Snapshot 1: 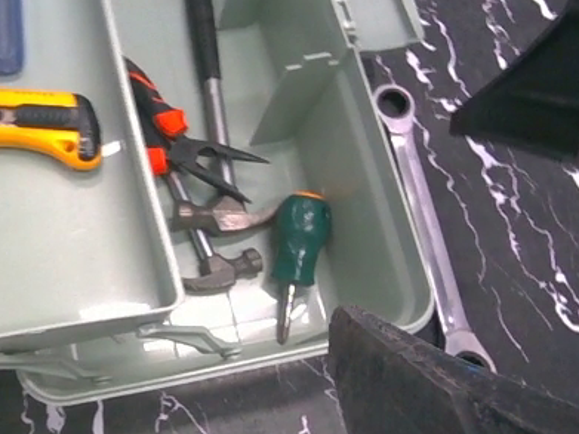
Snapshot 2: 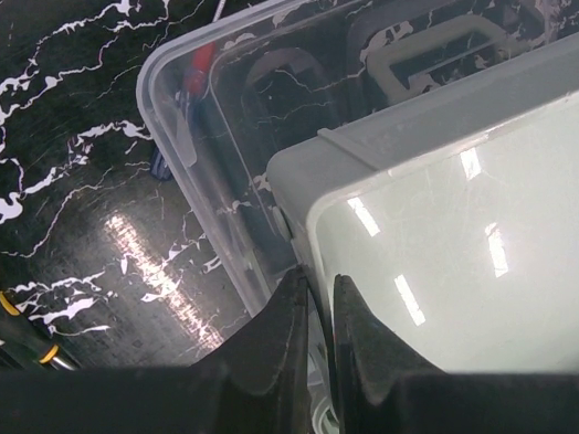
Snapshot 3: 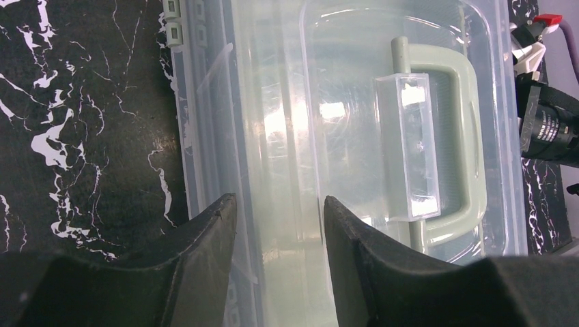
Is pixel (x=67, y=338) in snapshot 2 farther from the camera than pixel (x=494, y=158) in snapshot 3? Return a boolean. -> True
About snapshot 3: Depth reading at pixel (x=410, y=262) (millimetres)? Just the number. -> 67
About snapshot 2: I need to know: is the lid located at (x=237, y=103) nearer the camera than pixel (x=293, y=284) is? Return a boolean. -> False
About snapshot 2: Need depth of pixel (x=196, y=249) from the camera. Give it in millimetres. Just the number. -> 384
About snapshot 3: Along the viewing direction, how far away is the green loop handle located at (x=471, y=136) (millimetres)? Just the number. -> 182
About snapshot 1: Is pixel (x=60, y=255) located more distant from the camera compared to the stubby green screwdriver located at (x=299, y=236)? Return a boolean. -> False
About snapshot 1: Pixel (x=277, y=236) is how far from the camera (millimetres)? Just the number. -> 447
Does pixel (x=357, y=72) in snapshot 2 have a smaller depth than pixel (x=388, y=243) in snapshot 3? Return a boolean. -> False
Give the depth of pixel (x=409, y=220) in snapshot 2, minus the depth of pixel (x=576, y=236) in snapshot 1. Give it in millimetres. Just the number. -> -342
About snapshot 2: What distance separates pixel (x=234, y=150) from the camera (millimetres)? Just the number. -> 336
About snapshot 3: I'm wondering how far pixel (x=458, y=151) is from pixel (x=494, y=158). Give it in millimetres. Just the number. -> 41
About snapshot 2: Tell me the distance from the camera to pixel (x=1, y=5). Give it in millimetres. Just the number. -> 311
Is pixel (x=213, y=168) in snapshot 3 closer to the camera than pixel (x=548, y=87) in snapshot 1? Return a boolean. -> True
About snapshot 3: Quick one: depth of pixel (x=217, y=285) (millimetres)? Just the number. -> 104
